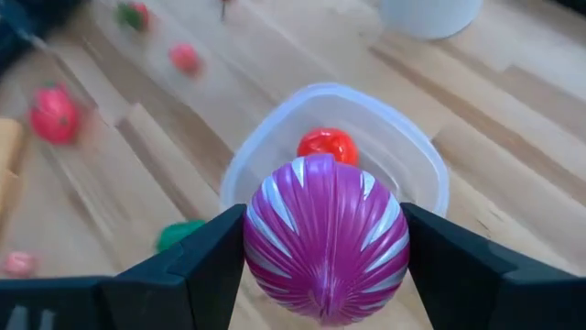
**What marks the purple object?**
It has pale, whitish streaks running along its sides.

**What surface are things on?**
They are on a light wooden surface with visible planks or strips.

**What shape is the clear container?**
A square with rounded corners

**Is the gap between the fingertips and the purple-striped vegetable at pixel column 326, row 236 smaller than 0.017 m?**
no

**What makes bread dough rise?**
Yeast

